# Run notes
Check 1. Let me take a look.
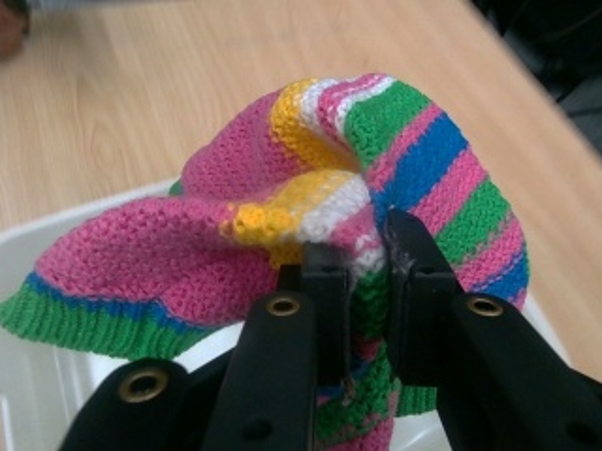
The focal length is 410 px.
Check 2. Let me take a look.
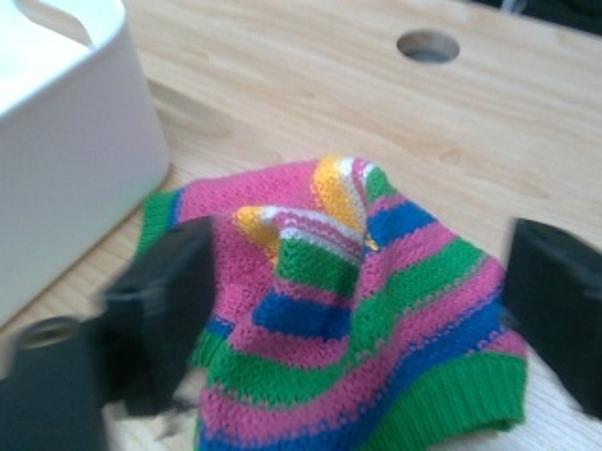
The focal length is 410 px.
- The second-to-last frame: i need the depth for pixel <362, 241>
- About 8.7 centimeters.
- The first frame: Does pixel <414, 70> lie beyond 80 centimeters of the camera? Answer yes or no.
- No.
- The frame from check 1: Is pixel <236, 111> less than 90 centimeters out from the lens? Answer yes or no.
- Yes.
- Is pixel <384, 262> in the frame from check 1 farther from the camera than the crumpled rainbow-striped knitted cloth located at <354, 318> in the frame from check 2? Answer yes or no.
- No.
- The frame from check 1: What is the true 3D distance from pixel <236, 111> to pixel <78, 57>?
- About 15.6 centimeters.
